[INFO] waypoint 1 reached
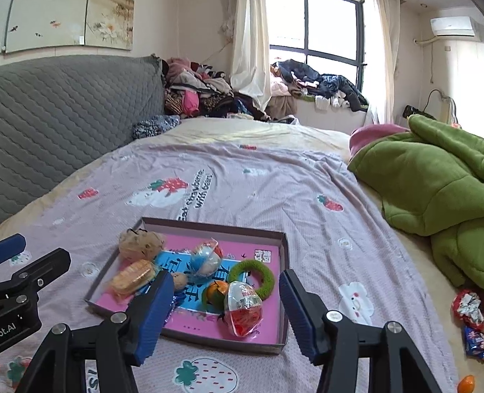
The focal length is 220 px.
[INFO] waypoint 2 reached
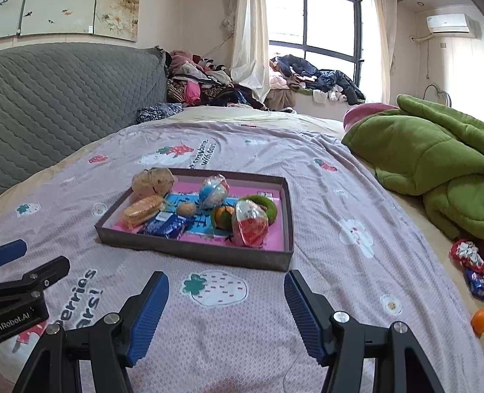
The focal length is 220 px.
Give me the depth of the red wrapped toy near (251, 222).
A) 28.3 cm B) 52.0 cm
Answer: A) 28.3 cm
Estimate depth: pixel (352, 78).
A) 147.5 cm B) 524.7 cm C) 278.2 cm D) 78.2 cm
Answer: C) 278.2 cm
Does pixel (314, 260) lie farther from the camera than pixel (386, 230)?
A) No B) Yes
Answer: A) No
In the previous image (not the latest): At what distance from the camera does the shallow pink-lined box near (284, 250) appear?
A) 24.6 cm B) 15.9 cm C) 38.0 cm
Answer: C) 38.0 cm
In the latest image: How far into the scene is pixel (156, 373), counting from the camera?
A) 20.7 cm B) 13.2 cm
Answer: B) 13.2 cm
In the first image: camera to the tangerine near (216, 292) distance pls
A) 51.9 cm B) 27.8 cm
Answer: B) 27.8 cm
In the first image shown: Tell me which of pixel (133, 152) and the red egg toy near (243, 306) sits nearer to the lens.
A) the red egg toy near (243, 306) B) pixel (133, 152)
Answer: A) the red egg toy near (243, 306)
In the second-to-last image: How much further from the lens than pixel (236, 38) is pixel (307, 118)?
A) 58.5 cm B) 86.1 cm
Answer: A) 58.5 cm
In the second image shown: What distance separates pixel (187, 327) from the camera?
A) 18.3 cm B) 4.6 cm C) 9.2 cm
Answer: A) 18.3 cm
